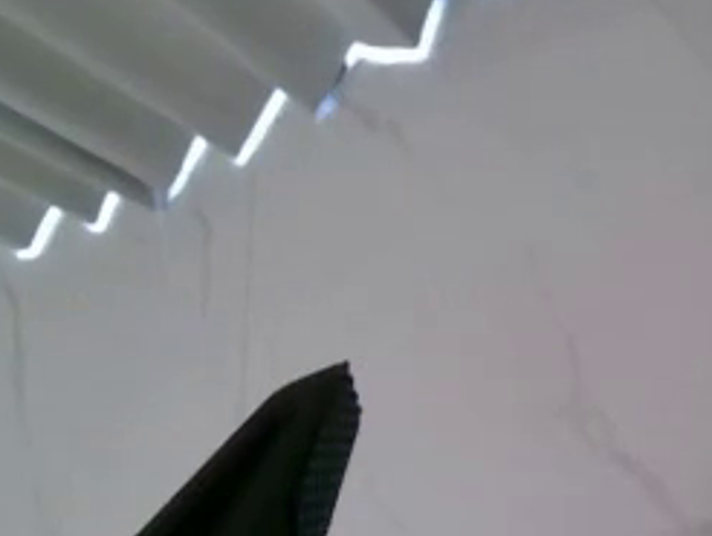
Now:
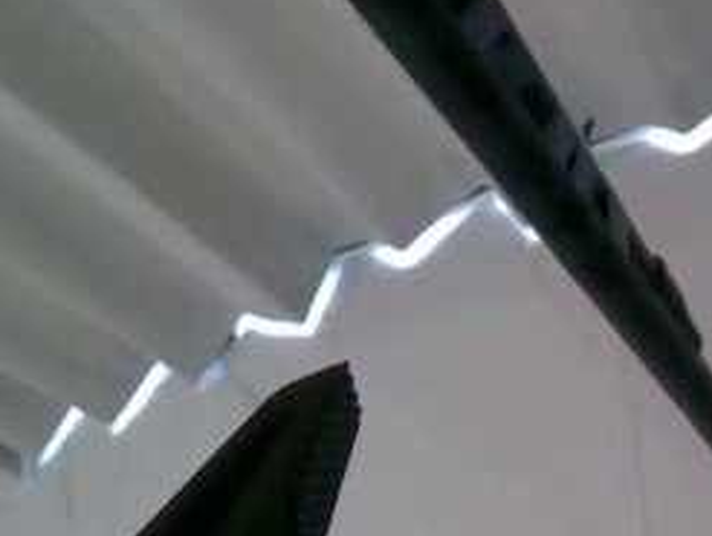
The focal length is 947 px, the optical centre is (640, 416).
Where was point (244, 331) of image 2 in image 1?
[354, 61]
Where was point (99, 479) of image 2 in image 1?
[230, 214]
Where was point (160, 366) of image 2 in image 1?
[279, 94]
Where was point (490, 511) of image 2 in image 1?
[619, 212]
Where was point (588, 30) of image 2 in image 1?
out of view
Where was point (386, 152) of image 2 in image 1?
out of view
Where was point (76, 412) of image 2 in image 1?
[201, 142]
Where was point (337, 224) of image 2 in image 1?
out of view
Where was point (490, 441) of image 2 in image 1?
[614, 150]
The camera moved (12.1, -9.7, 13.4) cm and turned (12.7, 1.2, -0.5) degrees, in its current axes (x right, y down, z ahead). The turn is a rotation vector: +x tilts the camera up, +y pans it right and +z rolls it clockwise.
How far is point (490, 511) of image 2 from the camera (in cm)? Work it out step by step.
In image 1: (619, 212)
Lens distortion: small
Corrected for the turn = (619, 212) rotated by (-12.7, -1.2, 0.5) degrees = (601, 425)
Parallax in x = 601 - 490 = 111 px
Pixels from centre = 601 - 640 = -39 px
Depth = (focal length * move right - pixels from centre * move ahead) / parallax = (947 * 12.1 - (-39) * 13.4) / 111 = (11458.7 - (-522.6)) / 111 = 11981.3 / 111 = 107.9 cm
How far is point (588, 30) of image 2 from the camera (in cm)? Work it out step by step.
In image 1: out of view, so can't triangulate
Estimated depth ≈ 109.3 cm
